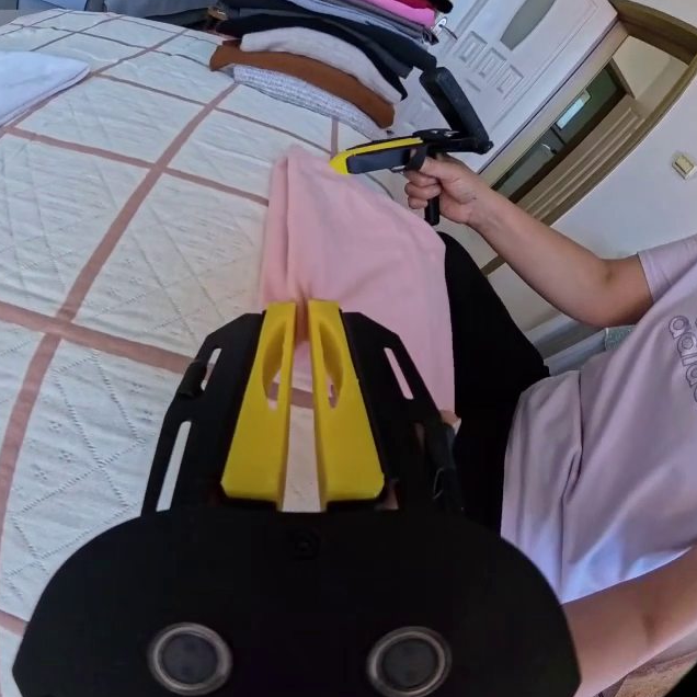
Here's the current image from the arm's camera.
Seen from the camera, point <524, 460> lies at a depth of 36 centimetres.
The distance from the camera to point <524, 343> is 52 centimetres.
Of point <227, 260> and point <307, 57>, the one with the larger depth is point <307, 57>.
The estimated distance from point <307, 57> to point <87, 360> is 54 centimetres.
In this image, the depth of point <236, 463> is roughly 7 centimetres.
In this image, the depth of point <242, 109> is roughly 33 centimetres.
In the real scene, point <236, 463> and point <242, 109> are separated by 46 centimetres, point to point.
Point <524, 460> and point <524, 343> sit about 24 centimetres from each other.
